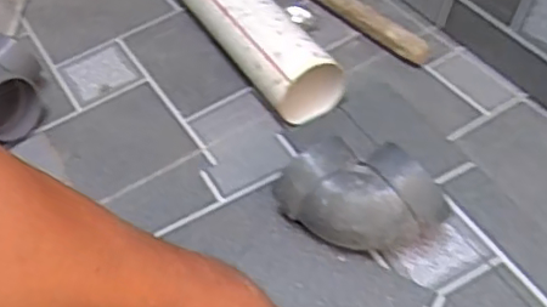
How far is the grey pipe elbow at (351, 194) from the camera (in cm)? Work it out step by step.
Endpoints: (274, 194), (443, 195)
Actual size ~ 16.3 cm
Size in the image = sqrt((443 - 274)**2 + (195 - 194)**2) = 169 px
Focal length ~ 690 px
Depth = focal length * actual size / size in the image = 690 * 16.3 / 169 = 66.6 cm
